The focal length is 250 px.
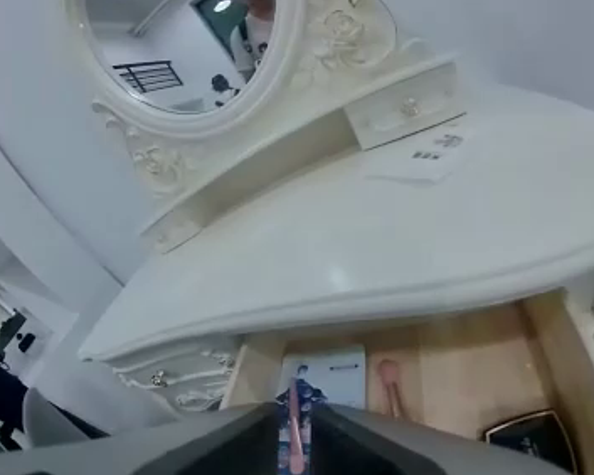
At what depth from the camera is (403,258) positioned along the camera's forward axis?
168 millimetres

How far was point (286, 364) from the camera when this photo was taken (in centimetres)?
30.5

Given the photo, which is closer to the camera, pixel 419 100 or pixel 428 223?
pixel 428 223

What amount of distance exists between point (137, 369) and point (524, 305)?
581 millimetres

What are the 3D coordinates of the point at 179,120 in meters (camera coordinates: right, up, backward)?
(-0.259, 0.267, -0.527)

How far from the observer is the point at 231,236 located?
0.41m

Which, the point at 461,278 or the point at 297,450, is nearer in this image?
the point at 461,278

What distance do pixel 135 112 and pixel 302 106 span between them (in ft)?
1.27

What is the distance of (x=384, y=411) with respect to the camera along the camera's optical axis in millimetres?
202

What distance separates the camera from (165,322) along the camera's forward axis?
0.29 meters

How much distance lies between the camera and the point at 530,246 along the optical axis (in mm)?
118

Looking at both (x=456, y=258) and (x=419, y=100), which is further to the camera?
(x=419, y=100)

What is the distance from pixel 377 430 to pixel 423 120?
1.283 ft

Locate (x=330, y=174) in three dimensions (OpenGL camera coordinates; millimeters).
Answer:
(52, 99, -395)

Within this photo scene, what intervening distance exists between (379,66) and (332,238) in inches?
14.43

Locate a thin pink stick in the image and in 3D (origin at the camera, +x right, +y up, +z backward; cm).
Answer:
(295, 428), at (-0.2, -20.5, -22.6)

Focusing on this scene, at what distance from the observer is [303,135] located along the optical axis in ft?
1.61

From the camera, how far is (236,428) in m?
0.07
